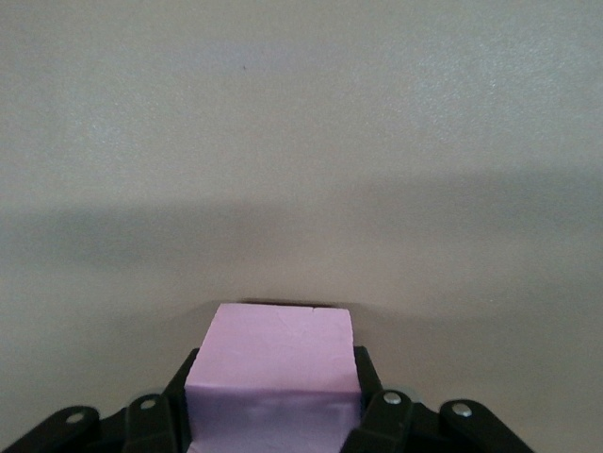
* **the pale pink block near (273, 372) or point (578, 197) in front:** The pale pink block near (273, 372).
* **point (390, 383) or point (417, 75) in front:** Point (417, 75).
* **point (183, 376) or point (369, 350) in front:** Point (183, 376).
* **point (492, 139) observed depth:** 16.7 centimetres.
* **point (122, 260) depth from viewpoint:** 18.2 centimetres.
* **direct distance the pale pink block near (273, 372)–point (578, 197):** 16.1 centimetres.
